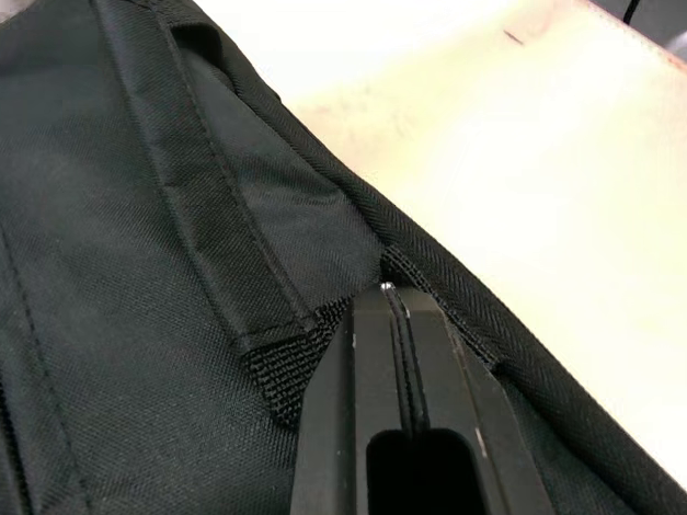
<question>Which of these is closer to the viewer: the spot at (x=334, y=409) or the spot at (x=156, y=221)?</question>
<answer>The spot at (x=334, y=409) is the nearer one.</answer>
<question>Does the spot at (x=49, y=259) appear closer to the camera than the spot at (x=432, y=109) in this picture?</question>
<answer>yep</answer>
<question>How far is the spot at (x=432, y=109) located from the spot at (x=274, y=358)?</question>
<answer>12.2 centimeters</answer>
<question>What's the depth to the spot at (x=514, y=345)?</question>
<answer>It's about 9.6 centimeters away.</answer>
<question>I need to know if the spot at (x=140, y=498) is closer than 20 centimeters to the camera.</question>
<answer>yep</answer>
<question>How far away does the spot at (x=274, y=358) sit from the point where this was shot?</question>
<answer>Its depth is about 8.7 centimeters.</answer>
